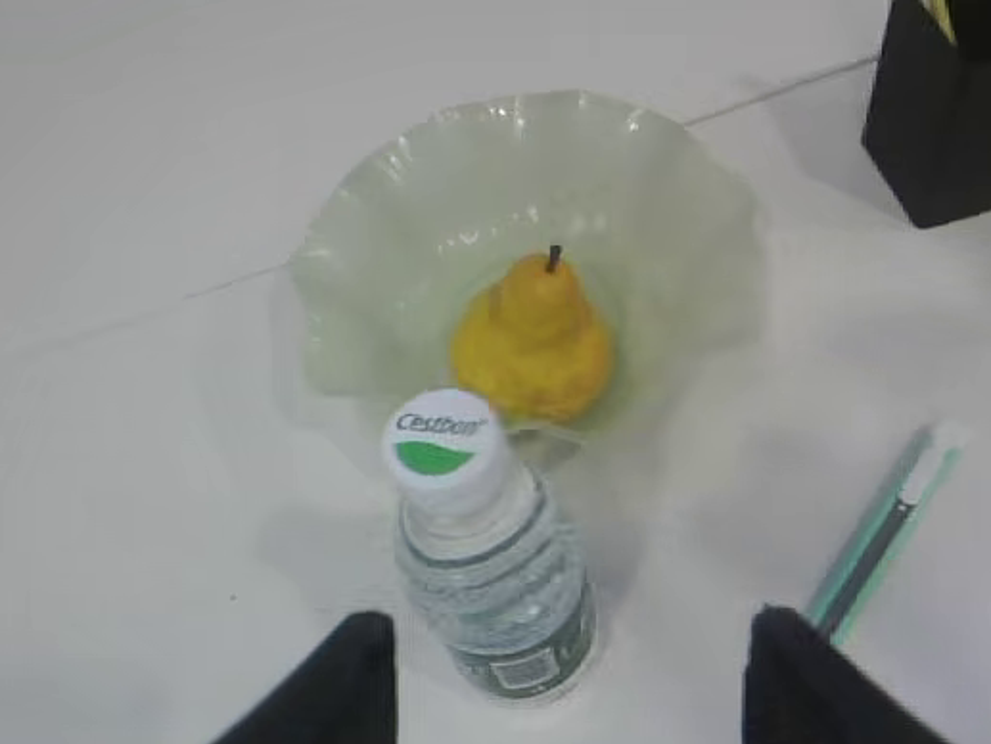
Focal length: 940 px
Query: Relative to the yellow pear, does the bottle at [487, 547] belong to the background or the foreground of the shot?
Result: The foreground.
Query: Would the yellow pear take up more of the picture if it were relocated to the bottle at [487, 547]'s position?
Result: Yes.
